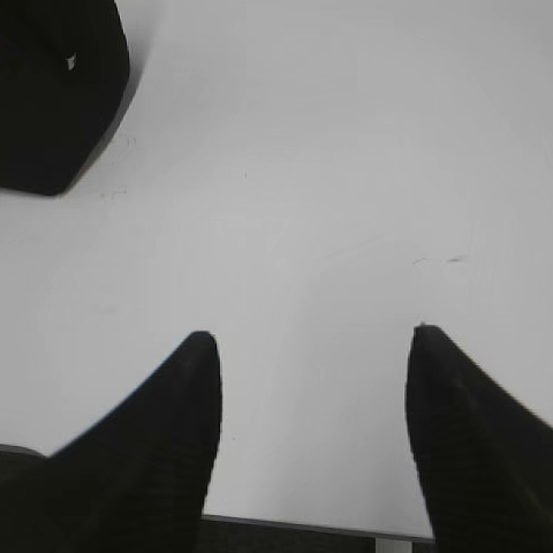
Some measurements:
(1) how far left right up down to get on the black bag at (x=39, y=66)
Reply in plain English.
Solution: I'd say 6.2 in to the left and 1.4 in up.
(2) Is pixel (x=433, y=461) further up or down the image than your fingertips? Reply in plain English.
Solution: In the image, pixel (x=433, y=461) appears further down.
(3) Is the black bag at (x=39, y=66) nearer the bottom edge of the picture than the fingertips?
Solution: No.
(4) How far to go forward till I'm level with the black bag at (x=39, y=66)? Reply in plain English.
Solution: The black bag at (x=39, y=66): 10.1 in.
